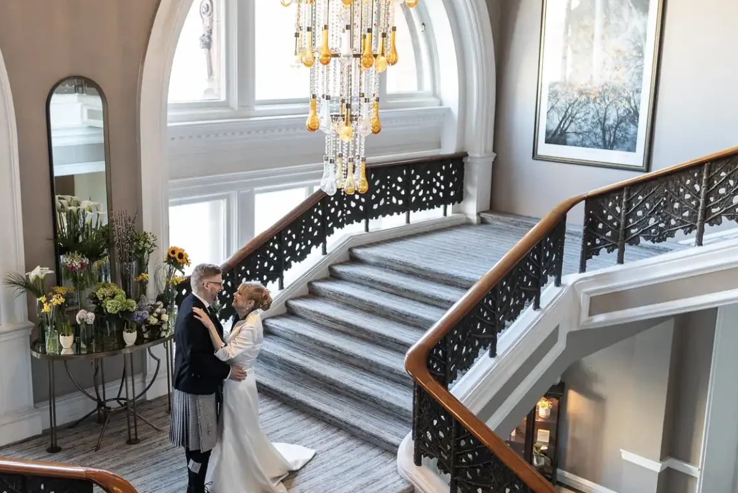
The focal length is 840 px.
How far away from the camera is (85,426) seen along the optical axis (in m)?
7.10

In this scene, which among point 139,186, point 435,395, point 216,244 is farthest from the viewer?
point 216,244

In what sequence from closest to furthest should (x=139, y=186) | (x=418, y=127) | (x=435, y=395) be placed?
(x=435, y=395) → (x=139, y=186) → (x=418, y=127)

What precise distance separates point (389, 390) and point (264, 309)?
2.08 m

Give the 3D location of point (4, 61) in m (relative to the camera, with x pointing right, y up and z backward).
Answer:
(-2.82, 1.43, -6.25)

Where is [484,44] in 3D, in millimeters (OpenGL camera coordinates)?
(1445, 2541, -10697)

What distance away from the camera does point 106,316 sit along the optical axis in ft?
22.2

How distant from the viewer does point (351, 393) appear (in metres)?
7.62

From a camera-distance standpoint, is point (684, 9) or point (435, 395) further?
point (684, 9)

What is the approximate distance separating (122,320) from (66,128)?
1655 mm

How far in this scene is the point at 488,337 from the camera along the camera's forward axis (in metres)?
7.20

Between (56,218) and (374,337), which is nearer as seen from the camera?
(56,218)

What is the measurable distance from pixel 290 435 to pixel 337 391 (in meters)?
0.71

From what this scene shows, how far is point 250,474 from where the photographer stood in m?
6.12

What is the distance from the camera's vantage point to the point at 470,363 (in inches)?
280

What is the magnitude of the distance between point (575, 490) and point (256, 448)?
7223mm

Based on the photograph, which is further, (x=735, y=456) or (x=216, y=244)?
(x=735, y=456)

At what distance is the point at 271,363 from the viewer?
27.1ft

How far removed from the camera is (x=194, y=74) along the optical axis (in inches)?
339

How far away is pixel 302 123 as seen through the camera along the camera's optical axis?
947 centimetres

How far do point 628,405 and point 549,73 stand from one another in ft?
14.5

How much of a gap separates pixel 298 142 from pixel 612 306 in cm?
381

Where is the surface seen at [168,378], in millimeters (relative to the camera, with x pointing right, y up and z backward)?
(-1876, -1238, -7727)
